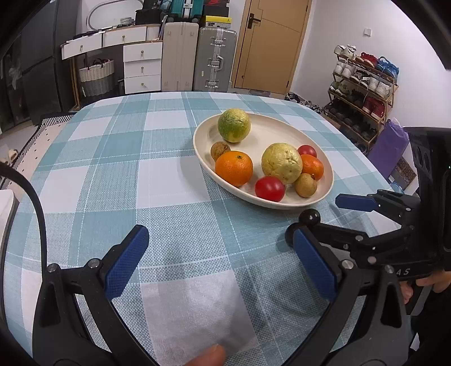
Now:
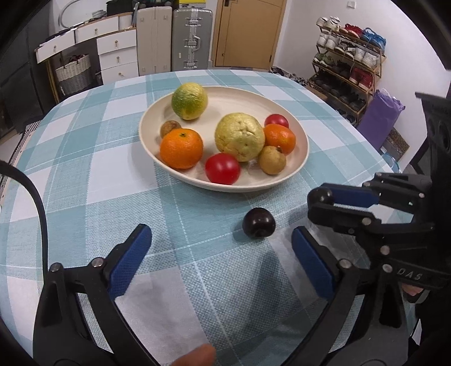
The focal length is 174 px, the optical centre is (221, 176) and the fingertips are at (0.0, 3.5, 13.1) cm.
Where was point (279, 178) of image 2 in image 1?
[311, 200]
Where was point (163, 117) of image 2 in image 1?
[209, 136]
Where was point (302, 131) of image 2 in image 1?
[327, 161]
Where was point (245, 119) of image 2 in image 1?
[291, 150]
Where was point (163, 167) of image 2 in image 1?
[219, 183]
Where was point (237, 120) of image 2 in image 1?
[284, 150]
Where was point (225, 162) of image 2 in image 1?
[273, 183]
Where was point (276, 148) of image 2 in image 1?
[310, 175]
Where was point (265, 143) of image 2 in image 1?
[302, 170]
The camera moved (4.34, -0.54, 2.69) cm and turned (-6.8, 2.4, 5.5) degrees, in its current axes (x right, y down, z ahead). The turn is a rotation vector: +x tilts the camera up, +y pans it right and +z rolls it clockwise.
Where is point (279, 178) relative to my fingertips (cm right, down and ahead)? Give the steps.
Same point in image 1: (311, 200)
Lens distortion: too large to triangulate
Estimated depth ≈ 17.1 cm
Right of the camera ≈ 6.0 cm
Down from the camera ≈ 0.2 cm
Offset = (right, down, depth) - fingertips = (6.0, 0.2, 17.1) - (0.0, 3.5, 13.1) = (6.0, -3.3, 4.0) cm
Between the fingers? no
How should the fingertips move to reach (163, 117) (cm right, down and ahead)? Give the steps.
Same point in image 1: (209, 136)
Lens distortion: too large to triangulate
Estimated depth ≈ 21.9 cm
Right of the camera ≈ -7.9 cm
Down from the camera ≈ -8.1 cm
Offset = (right, down, depth) - fingertips = (-7.9, -8.1, 21.9) - (0.0, 3.5, 13.1) = (-7.9, -11.6, 8.8) cm
Between the fingers? no
